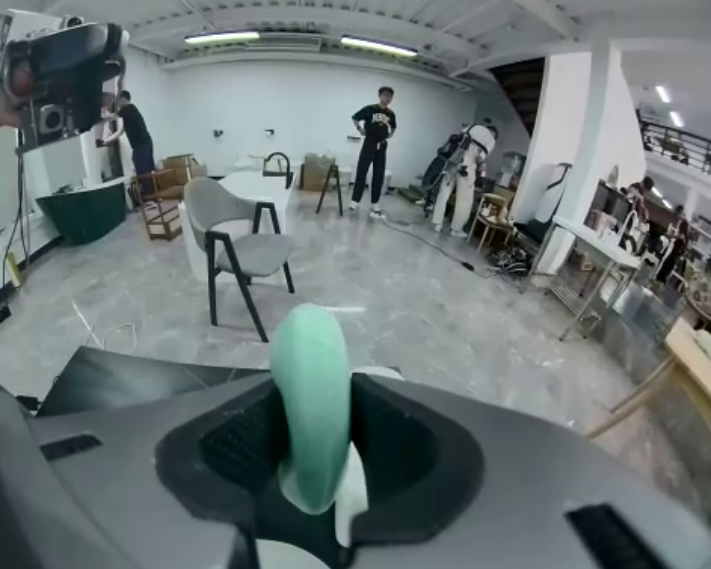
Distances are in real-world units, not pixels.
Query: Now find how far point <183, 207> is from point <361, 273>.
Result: Around 1.5 m.
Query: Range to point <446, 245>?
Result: Around 2.8 m.
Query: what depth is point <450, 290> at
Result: Around 1.9 m.
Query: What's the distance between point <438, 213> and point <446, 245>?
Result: Around 0.6 m.
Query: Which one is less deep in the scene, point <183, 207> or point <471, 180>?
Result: Point <183, 207>.
